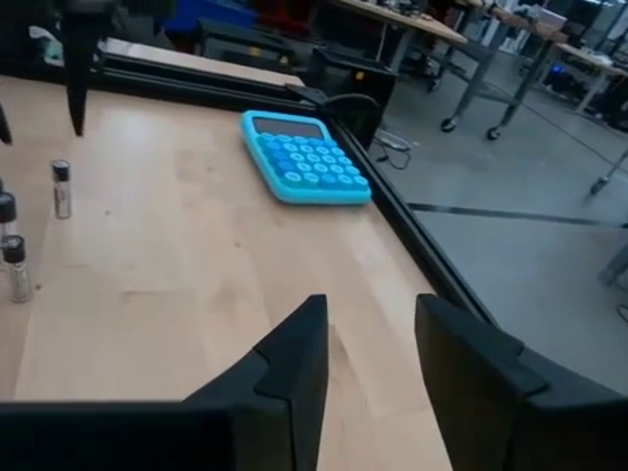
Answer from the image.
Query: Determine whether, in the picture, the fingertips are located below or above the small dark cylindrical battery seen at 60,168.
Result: below
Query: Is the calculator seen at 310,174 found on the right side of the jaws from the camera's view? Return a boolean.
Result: false
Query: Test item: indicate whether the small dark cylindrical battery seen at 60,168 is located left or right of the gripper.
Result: left
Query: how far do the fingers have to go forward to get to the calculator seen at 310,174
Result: approximately 314 mm
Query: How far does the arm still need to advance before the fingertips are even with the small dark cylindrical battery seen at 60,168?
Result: approximately 184 mm
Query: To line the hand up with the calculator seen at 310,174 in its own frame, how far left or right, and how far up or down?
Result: left by 29 mm / down by 33 mm
